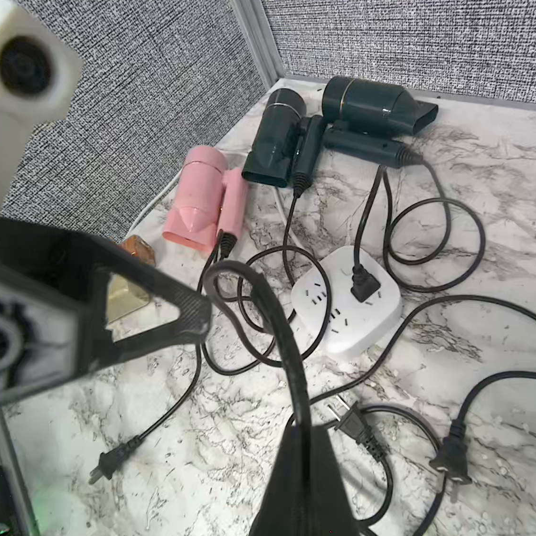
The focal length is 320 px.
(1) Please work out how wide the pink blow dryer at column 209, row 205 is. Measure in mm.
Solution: 98 mm
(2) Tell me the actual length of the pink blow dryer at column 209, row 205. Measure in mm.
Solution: 154 mm
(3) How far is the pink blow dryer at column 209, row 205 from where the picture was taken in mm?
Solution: 461 mm
